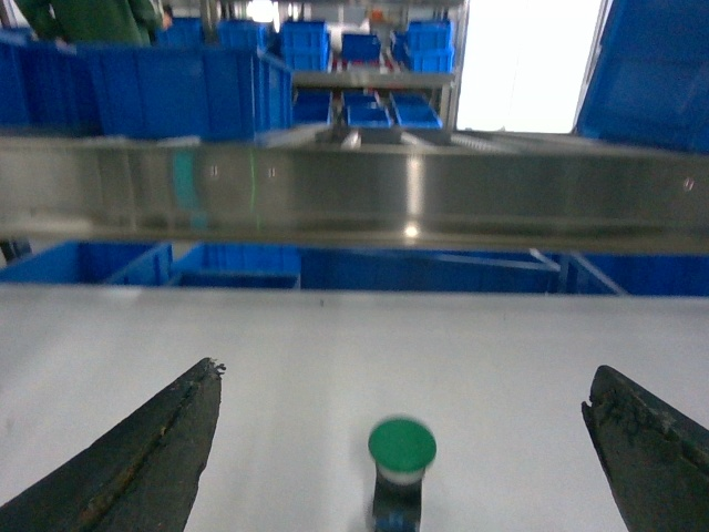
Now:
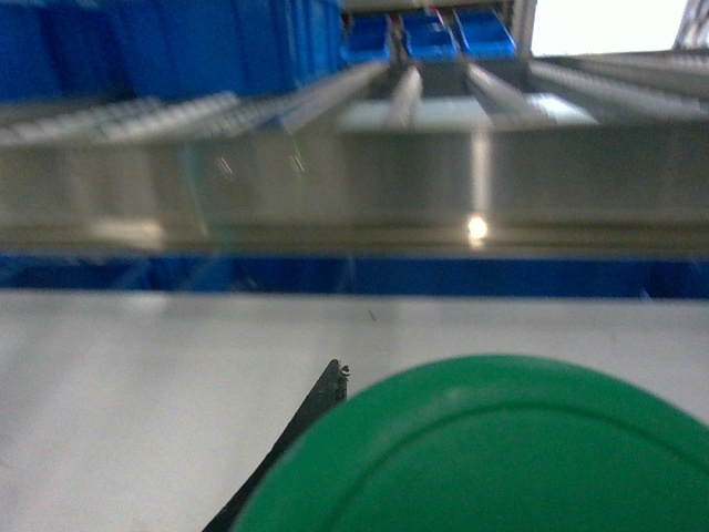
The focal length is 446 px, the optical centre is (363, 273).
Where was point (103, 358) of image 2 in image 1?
[88, 331]
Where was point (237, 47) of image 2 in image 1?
[204, 99]
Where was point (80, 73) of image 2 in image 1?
[52, 110]
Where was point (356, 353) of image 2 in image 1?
[306, 328]
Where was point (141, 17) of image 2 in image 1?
[119, 68]
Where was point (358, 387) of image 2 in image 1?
[310, 348]
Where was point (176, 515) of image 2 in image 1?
hidden
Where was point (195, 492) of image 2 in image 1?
hidden
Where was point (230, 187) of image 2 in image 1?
[217, 189]
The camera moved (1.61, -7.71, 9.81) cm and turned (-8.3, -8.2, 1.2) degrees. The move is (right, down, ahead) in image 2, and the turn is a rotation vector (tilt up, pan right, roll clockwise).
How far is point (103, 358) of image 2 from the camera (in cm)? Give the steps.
In image 1: (88, 331)
Lens distortion: small
Corrected for the turn = (88, 331) rotated by (8.3, 8.2, -1.2) degrees = (172, 269)
Shift in y = 269 - 358 = -89 px
Pixels from centre = 269 - 273 = -4 px
Depth = (focal length * move down - pixels from centre * move ahead) / shift = (446 * (-7.71) - (-4) * 9.81) / (-89) = (-3438.66 - (-39.24)) / (-89) = -3399.42 / (-89) = 38.2 cm
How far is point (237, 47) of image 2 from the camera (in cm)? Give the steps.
In image 1: (204, 99)
Lens distortion: small
Corrected for the turn = (204, 99) rotated by (8.3, 8.2, -1.2) degrees = (260, 32)
Shift in x = 260 - 237 = 23 px
Pixels from centre = 260 - 363 = -103 px
Depth = (focal length * move right - pixels from centre * move ahead) / shift = (446 * 1.61 - (-103) * 9.81) / 23 = (718.06 - (-1010.43)) / 23 = 1728.49 / 23 = 75.2 cm
